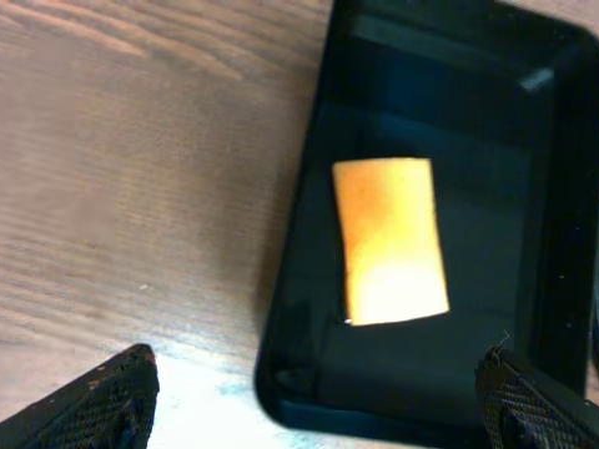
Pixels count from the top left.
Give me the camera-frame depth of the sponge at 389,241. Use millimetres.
About 229 millimeters.
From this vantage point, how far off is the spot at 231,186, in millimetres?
Around 253 millimeters.
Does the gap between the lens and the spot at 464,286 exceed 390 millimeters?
no
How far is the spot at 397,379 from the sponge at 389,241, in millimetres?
Around 89 millimeters.
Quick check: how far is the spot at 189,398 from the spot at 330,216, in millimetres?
Straight line: 135 millimeters.
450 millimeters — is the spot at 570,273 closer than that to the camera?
yes
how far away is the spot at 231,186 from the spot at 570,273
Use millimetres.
About 219 millimeters, straight-line.
